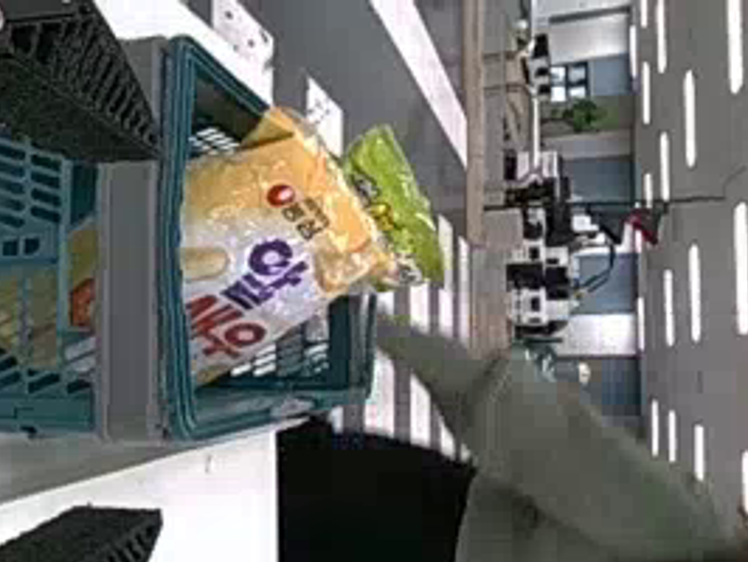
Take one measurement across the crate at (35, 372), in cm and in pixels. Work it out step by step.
Actual span ≈ 19.3 cm
Edge pixels: (147, 40), (147, 442)
Span in pixels = 442 - 40 = 402 px
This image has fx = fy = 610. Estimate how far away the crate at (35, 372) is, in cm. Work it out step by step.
Depth = focal length · actual span / span in pixels = 610 · 19.3 / 402 = 29.3 cm
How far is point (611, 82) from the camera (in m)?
11.34
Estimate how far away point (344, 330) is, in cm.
56.6
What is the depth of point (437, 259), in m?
0.50
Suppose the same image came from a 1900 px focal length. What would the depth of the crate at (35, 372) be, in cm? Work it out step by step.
Depth = focal length · actual span / span in pixels = 1900 · 19.3 / 402 = 91.2 cm
